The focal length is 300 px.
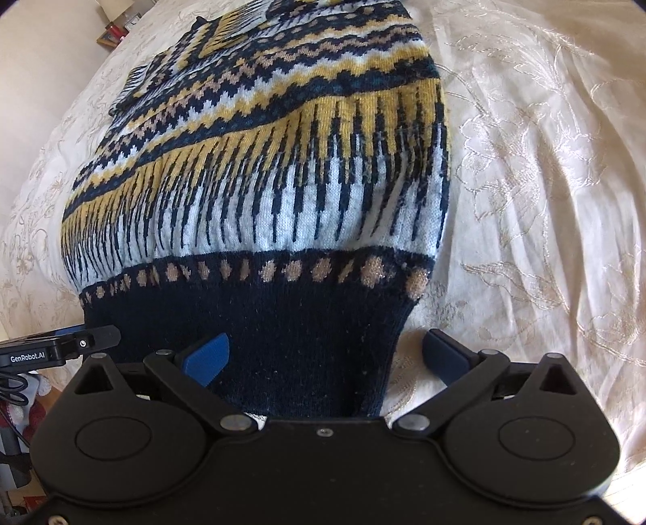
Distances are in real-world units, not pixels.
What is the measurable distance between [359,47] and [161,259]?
0.190 meters

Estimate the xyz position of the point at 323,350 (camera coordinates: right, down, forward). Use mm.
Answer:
(-1, 38, 131)

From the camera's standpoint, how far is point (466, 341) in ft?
0.379

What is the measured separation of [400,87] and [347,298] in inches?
4.29

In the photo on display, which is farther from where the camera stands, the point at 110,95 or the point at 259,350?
the point at 110,95

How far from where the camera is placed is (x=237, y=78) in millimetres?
195

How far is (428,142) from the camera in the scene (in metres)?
0.117

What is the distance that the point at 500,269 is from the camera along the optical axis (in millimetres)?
114

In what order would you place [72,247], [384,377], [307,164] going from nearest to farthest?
[384,377] → [307,164] → [72,247]

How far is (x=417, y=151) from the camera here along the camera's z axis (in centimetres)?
12.1

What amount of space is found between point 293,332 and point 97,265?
0.202m

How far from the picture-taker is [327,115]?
14.3 centimetres

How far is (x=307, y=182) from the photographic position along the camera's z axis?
0.142 m

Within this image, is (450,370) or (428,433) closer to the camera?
(428,433)

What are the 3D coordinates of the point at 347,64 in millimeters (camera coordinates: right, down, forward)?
(13, -123, 154)

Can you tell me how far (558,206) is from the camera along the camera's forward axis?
10.4cm

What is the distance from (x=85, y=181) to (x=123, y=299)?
0.162 m
